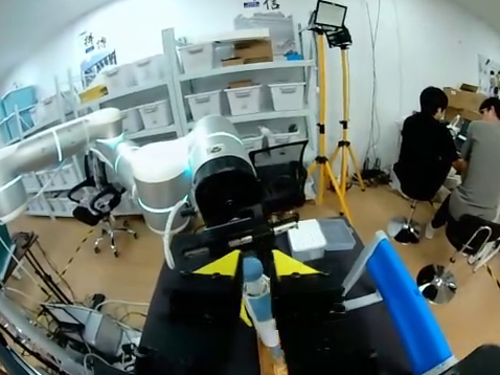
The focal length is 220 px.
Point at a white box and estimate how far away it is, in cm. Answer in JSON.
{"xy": [245, 97], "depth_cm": 169.9}
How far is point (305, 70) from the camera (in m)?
1.820
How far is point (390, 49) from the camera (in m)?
1.936
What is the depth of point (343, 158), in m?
2.044
